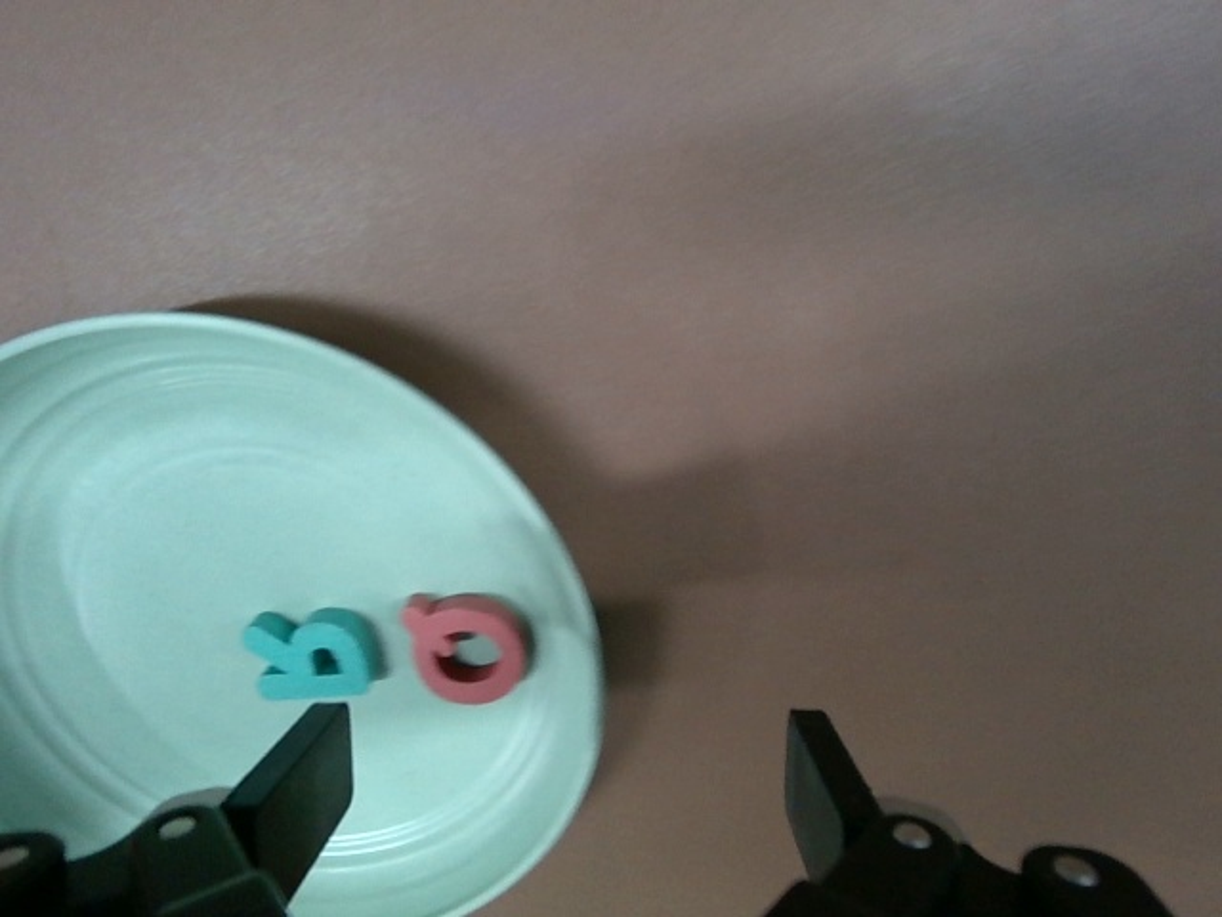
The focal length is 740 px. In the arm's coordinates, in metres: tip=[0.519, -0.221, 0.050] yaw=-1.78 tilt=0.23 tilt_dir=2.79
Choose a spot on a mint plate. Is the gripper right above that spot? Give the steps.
Mint plate: pixel (134, 497)
Going straight down, the gripper lands at: (581, 668)
Error right in the image ≈ -0.126 m
Error up in the image ≈ 0.040 m
Image right, in the arm's axes = (cos(yaw), sin(yaw)) = (cos(-1.78), sin(-1.78)) = (-0.208, -0.978)
Image up, in the arm's axes = (-sin(yaw), cos(yaw)) = (0.978, -0.208)
Move = error right × image right + error up × image up = -0.126 × (-0.208, -0.978) + 0.040 × (0.978, -0.208) = (0.065, 0.115) m
Target = tip + move = (0.519, -0.221) + (0.065, 0.115) = (0.584, -0.106) m
Distance to move = √(0.065² + 0.115²) = 0.132 m
Lined up (within 0.02 m)? 0.132 ≥ 0.02, so no
